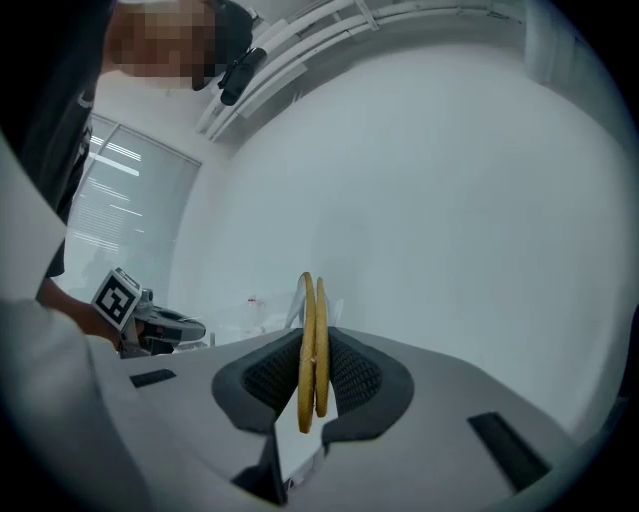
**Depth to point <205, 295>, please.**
Around 1.003 m

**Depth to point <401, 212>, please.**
Around 0.385 m

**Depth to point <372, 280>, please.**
Around 0.399 m

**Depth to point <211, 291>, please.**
Around 0.941 m

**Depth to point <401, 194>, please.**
Around 0.392 m

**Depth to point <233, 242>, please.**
Around 0.871 m

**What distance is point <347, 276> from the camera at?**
Around 0.442 m

